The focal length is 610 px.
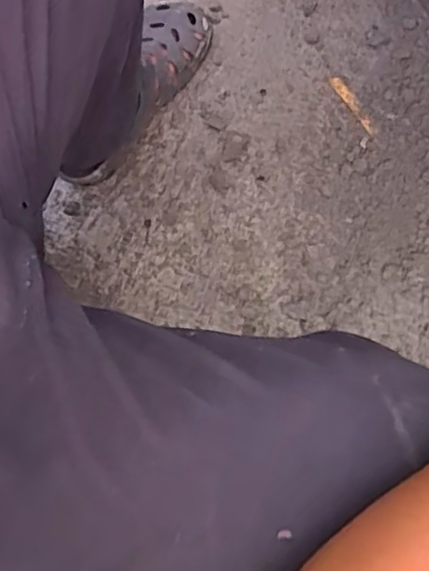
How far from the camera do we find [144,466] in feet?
0.88

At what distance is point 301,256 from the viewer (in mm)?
768

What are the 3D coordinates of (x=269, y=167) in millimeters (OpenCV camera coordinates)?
(73, -156, 783)

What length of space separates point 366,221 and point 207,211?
0.20 m

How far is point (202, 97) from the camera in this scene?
80.2cm

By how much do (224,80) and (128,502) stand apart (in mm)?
651

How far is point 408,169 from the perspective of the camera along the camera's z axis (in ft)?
2.45

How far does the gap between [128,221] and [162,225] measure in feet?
0.14

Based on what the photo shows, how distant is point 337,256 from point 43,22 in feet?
1.58

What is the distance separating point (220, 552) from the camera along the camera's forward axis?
0.24 metres

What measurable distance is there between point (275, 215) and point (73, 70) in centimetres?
39.6

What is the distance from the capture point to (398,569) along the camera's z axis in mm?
180

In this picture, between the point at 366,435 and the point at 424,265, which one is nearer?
the point at 366,435

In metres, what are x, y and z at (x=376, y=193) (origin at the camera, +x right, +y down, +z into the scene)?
(0.206, -0.118, 0.756)

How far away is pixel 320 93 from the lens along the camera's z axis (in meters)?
0.79

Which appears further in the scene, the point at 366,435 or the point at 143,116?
the point at 143,116

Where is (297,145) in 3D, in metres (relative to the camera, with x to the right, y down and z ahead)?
(0.110, -0.186, 0.781)

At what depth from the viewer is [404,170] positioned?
0.75m

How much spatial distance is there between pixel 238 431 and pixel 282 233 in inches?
21.25

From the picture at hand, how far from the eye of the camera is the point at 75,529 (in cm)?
27.5
